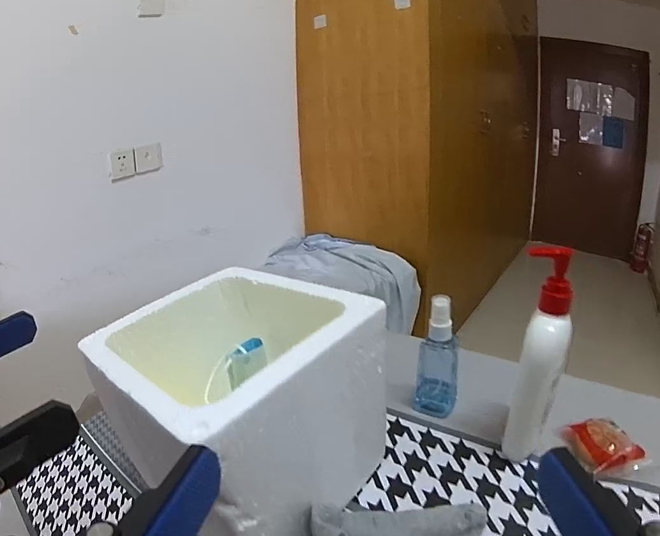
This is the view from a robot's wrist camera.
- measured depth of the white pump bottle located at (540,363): 11 in
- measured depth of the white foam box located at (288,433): 8 in
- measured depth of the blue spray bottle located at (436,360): 14 in
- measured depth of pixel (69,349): 38 in
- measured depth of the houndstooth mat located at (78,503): 11 in
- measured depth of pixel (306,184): 67 in
